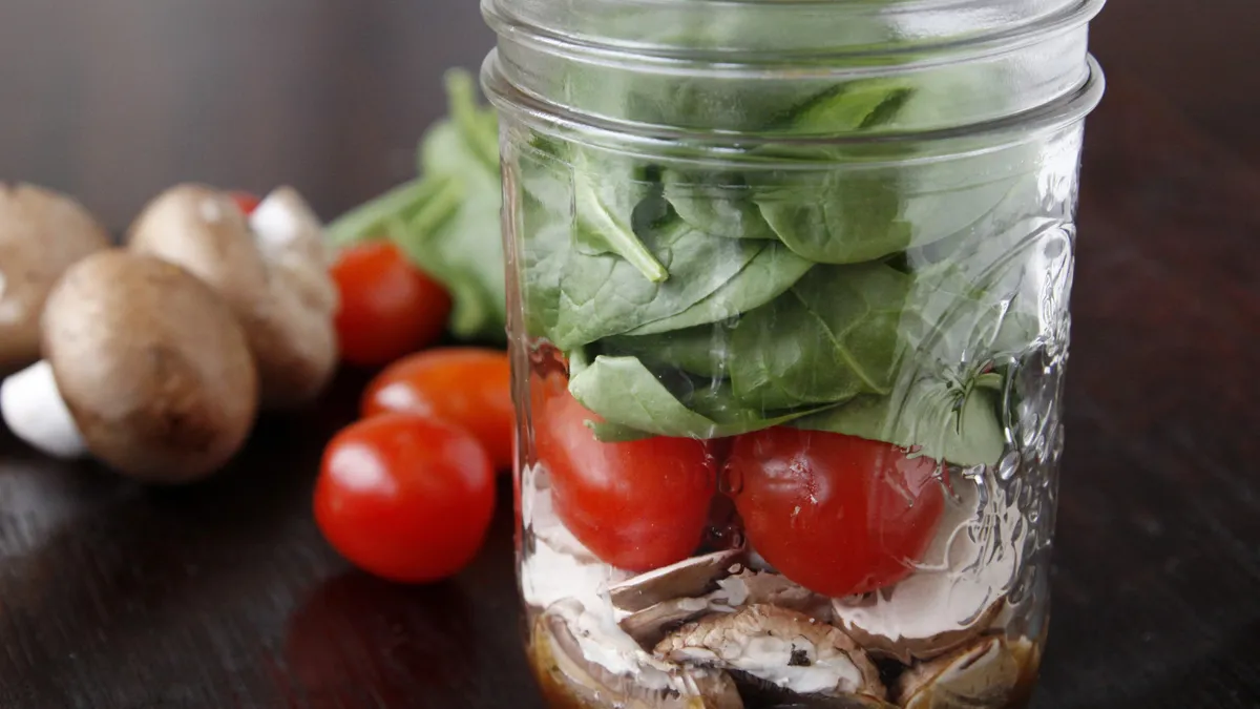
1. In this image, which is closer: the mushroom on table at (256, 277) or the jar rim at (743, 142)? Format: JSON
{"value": "jar rim"}
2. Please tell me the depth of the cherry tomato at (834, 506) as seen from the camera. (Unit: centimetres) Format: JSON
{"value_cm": 28.3}
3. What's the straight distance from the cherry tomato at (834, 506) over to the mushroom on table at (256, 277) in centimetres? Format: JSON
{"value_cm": 16.7}
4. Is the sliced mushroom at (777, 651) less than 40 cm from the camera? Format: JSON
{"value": true}
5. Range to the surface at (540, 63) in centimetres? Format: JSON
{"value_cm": 28.6}
